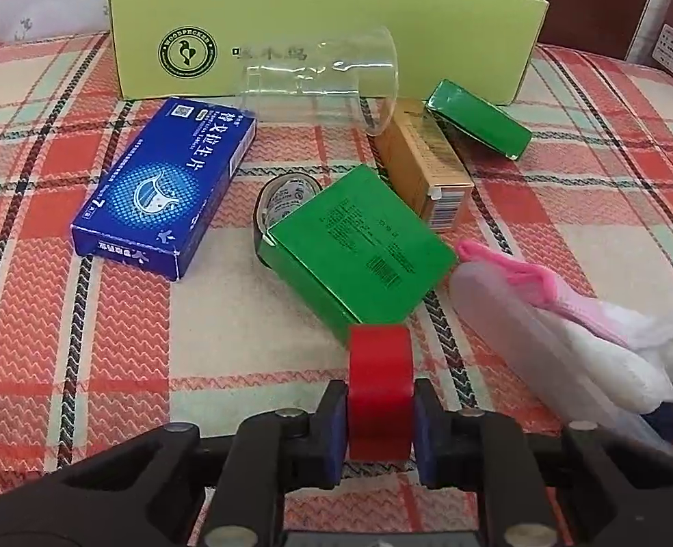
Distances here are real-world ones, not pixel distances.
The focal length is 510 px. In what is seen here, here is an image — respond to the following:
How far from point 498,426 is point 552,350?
97 millimetres

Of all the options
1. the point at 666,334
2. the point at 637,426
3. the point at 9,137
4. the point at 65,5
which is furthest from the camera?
the point at 65,5

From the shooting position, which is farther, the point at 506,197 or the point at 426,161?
the point at 506,197

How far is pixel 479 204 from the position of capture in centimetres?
27.2

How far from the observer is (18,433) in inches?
6.22

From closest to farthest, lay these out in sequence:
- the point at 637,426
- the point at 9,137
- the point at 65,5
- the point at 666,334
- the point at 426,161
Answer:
1. the point at 637,426
2. the point at 666,334
3. the point at 426,161
4. the point at 9,137
5. the point at 65,5

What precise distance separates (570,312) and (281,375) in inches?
4.52

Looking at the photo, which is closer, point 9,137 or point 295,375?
point 295,375

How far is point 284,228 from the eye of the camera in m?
0.19

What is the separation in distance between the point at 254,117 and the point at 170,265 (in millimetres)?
104

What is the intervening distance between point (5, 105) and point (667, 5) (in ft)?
2.27

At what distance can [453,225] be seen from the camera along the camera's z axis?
25.1 cm

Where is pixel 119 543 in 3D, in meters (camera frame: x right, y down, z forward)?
(-0.030, 0.037, 0.058)

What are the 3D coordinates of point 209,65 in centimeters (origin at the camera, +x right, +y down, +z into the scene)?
(-8.0, -12.7, 29.0)

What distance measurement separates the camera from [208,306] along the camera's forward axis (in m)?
0.21

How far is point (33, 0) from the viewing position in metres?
0.35

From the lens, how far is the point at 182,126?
10.05 inches

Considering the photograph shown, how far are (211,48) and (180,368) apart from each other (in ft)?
0.64

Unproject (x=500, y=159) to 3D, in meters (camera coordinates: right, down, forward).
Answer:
(0.103, -0.073, 0.306)

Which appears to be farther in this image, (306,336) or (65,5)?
(65,5)

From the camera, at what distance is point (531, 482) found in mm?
73

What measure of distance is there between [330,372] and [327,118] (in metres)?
0.16

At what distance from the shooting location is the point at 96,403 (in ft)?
0.57
